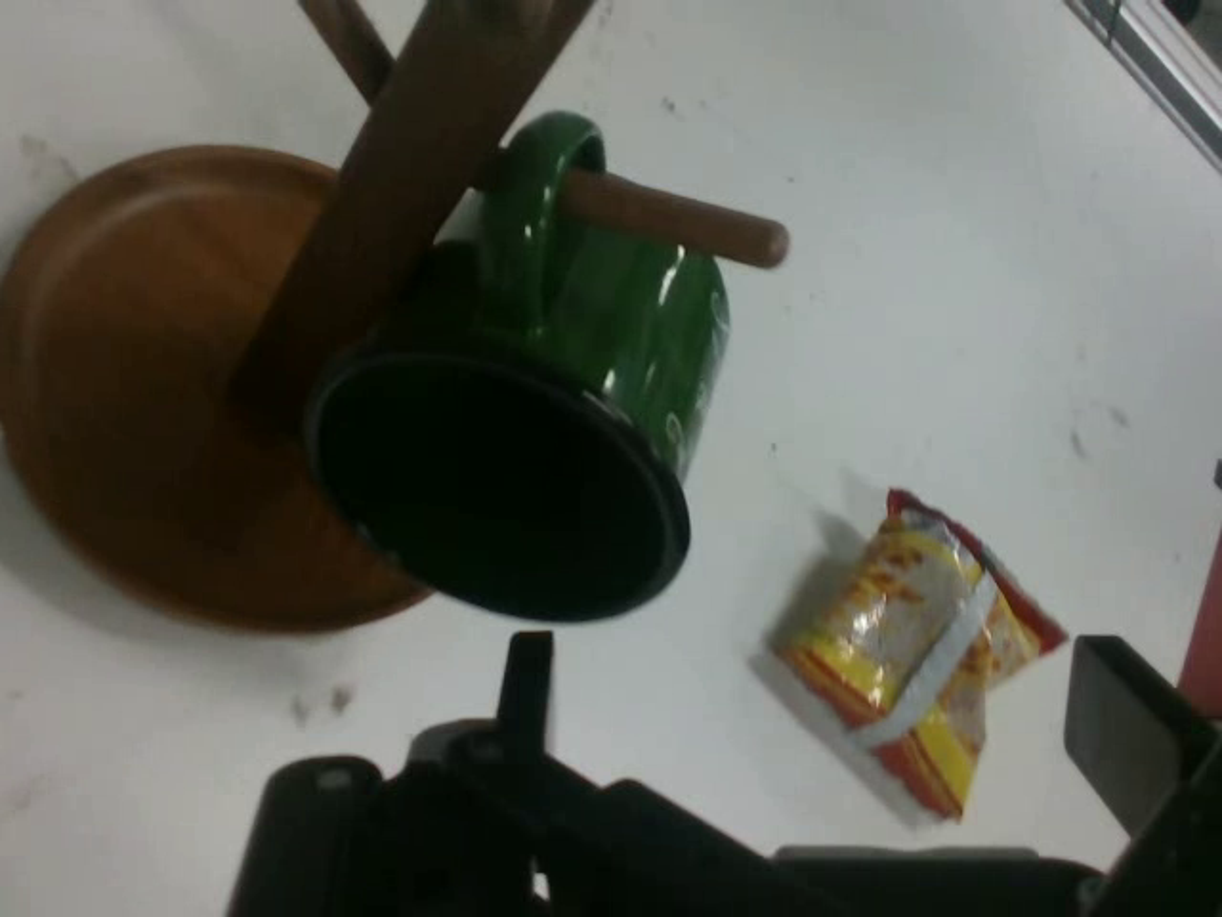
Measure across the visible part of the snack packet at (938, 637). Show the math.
Physical span ~ 8.0 cm
Opposite edges: (856, 745), (998, 560)
Apparent span = sqrt((998 - 856)**2 + (745 - 560)**2) = 233 px
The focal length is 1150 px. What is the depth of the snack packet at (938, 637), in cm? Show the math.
Distance = focal length * physical span / apparent span = 1150 * 8.0 / 233 = 39.5 cm
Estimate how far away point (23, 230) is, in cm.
31.3
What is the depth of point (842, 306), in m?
0.463
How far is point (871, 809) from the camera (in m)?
0.381
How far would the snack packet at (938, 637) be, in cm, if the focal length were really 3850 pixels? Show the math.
Distance = focal length * physical span / apparent span = 3850 * 8.0 / 233 = 132.2 cm
